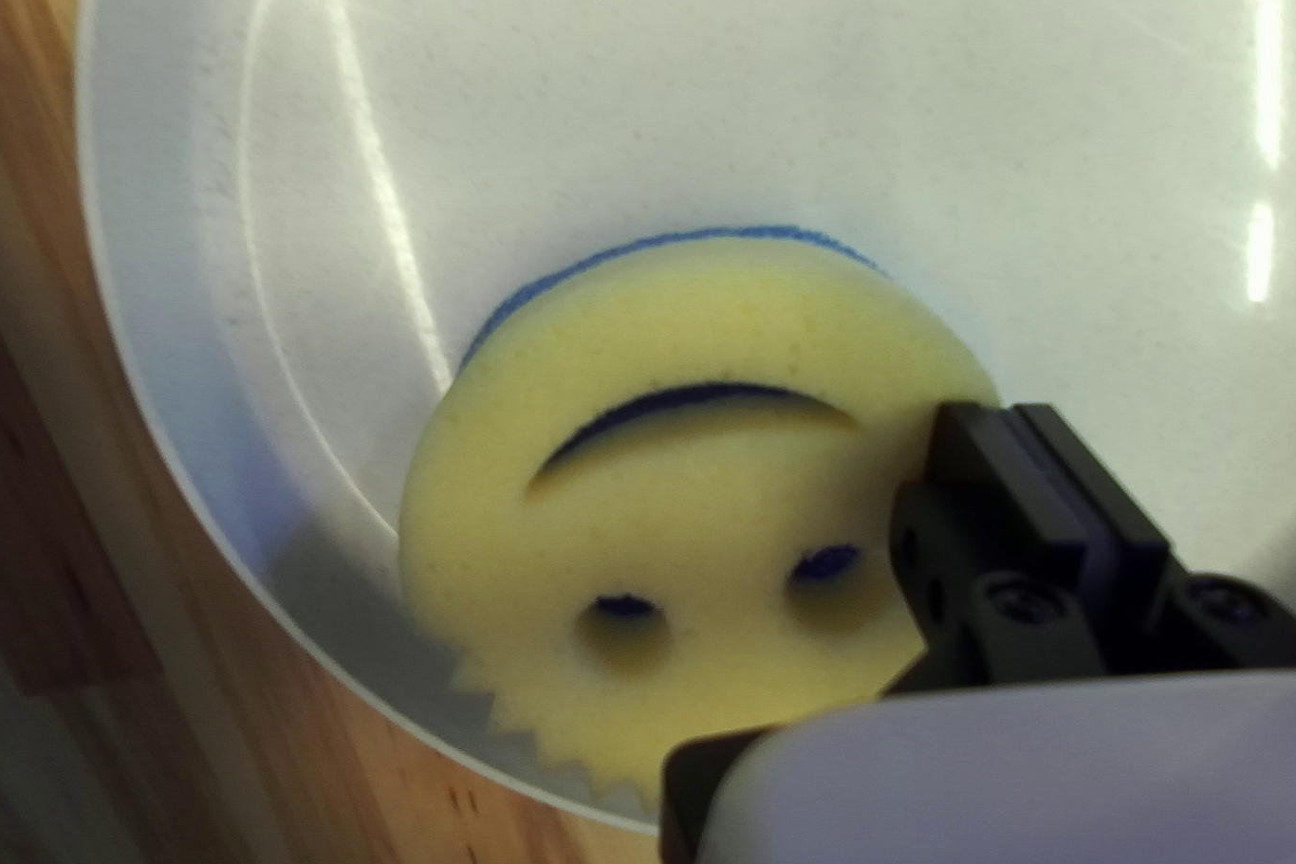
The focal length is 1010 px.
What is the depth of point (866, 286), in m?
0.145
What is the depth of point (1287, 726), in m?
0.076
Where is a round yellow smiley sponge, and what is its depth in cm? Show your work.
Pixel: (703, 485)
Opposite edges: (539, 747), (852, 258)
Size in pixels = sqrt((852 - 539)**2 + (747 - 258)**2) = 581 px
Actual size ~ 9.9 cm
Distance = focal length * actual size / size in pixels = 1010 * 9.9 / 581 = 17.2 cm
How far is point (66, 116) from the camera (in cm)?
17.9
